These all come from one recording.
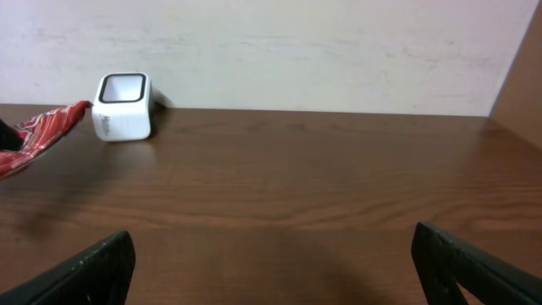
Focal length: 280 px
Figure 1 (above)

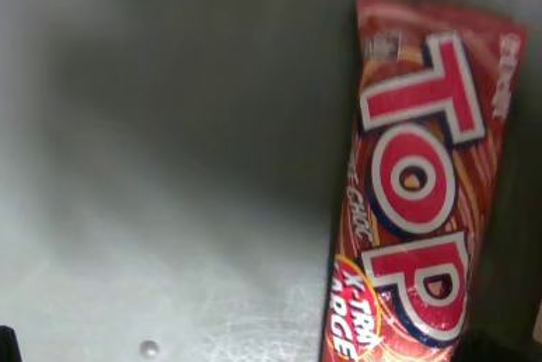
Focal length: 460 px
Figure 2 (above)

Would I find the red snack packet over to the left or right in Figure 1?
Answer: left
